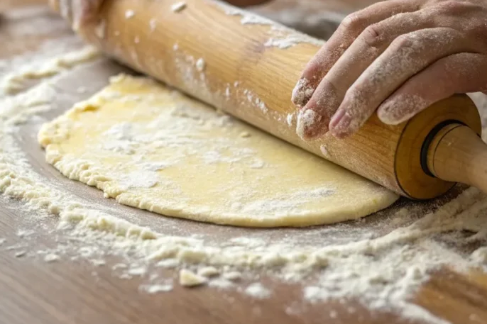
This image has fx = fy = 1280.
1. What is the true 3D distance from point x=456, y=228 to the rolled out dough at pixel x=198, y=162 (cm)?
16.1 centimetres.
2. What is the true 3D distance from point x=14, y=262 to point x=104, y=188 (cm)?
8.5 centimetres.
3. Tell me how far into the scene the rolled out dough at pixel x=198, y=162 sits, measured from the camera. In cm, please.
77.1 centimetres.
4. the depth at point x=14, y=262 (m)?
0.681 metres.
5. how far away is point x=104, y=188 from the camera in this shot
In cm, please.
74.7 centimetres.
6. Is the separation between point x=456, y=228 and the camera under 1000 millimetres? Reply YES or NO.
YES.
